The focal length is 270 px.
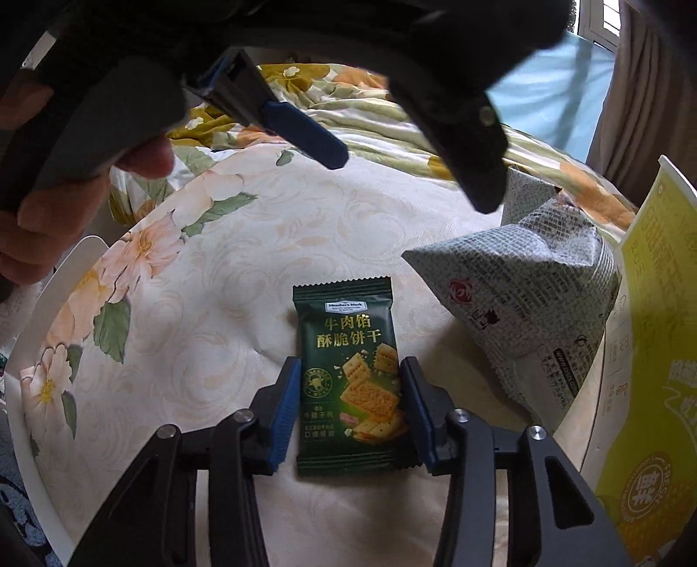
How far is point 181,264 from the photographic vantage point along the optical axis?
143 mm

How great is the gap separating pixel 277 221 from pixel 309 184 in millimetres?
44

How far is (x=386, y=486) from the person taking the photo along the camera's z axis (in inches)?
3.29

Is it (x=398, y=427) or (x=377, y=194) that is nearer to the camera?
(x=398, y=427)

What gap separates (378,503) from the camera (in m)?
0.080

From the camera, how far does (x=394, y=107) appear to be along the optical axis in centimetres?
67.2

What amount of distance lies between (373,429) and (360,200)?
0.137 metres

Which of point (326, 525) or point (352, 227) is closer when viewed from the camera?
point (326, 525)

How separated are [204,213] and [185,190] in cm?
5.5

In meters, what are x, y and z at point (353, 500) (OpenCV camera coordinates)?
(0.002, 0.078, 0.081)

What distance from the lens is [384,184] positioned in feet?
0.592

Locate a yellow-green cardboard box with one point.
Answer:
(654,314)

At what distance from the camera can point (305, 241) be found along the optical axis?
0.149m

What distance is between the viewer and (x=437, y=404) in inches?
3.19

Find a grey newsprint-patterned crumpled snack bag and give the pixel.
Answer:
[522, 305]

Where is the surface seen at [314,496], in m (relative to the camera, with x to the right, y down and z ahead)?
(-0.013, 0.077, 0.082)

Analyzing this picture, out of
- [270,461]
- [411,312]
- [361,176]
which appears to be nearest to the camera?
[270,461]

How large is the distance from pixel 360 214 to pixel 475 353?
0.105 m

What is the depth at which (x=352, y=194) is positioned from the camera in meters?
0.173

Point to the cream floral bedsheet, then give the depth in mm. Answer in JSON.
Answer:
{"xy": [226, 271], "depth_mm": 139}

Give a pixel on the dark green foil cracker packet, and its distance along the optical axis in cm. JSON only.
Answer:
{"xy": [351, 375], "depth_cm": 10.5}
